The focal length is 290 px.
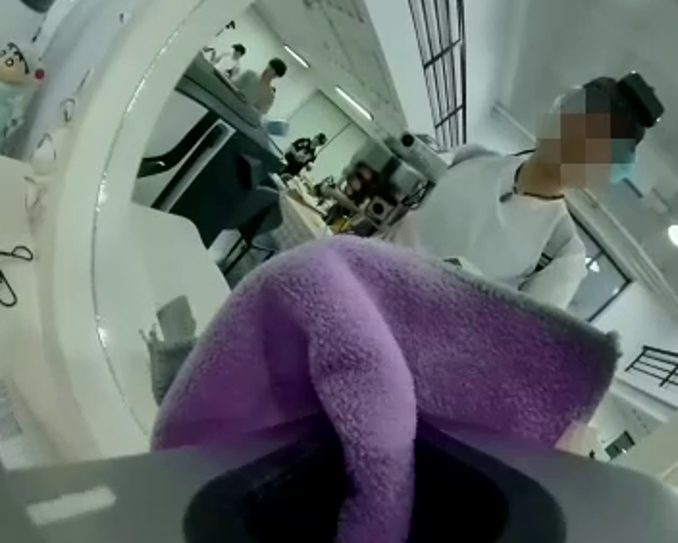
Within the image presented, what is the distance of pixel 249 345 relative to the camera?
0.10m

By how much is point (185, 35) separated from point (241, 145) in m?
0.71

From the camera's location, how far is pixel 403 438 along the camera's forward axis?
0.08 meters

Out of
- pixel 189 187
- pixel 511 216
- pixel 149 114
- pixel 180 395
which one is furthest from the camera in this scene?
pixel 189 187

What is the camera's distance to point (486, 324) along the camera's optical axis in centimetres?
9.4

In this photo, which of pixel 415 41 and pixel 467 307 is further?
pixel 415 41

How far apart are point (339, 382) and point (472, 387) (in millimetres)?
48

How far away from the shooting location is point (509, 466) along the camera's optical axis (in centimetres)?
5.9

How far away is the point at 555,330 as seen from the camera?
0.09 meters

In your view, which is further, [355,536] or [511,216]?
[511,216]

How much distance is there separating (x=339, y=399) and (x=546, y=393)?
73 millimetres

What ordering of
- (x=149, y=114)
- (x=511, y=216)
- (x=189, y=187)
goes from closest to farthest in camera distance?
(x=149, y=114) → (x=511, y=216) → (x=189, y=187)

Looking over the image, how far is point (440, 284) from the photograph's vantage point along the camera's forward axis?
10.0cm

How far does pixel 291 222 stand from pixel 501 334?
2444mm

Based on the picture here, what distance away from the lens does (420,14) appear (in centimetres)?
265.1

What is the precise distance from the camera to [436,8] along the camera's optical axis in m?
2.64

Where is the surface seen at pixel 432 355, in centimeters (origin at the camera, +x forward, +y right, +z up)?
(9.6, 3.2, -3.0)

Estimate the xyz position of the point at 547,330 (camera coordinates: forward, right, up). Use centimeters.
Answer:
(8.7, 7.4, -2.1)

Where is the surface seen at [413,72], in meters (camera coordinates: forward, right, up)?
(3.312, 0.900, 2.636)

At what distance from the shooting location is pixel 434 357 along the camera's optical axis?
0.314ft

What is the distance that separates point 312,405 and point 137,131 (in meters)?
0.29

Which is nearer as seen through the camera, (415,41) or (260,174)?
(260,174)

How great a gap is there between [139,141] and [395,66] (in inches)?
152.00
